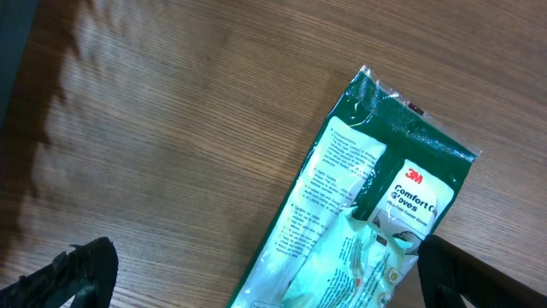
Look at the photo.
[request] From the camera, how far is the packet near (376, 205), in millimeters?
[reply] Close to 231 millimeters.
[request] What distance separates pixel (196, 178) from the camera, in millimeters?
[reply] Estimated at 224 millimeters.
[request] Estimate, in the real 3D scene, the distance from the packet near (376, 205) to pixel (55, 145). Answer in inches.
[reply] That's roughly 10.2 inches.
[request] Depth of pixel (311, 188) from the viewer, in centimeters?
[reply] Estimated at 22.0 centimeters.
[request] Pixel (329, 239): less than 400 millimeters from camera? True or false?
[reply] True
